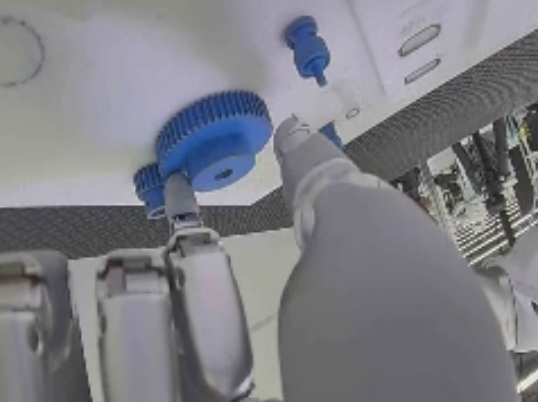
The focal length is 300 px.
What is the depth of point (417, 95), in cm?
22.2
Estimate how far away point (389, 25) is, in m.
0.116
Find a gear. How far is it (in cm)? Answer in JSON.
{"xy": [211, 136], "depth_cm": 13.8}
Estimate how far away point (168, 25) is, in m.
0.086
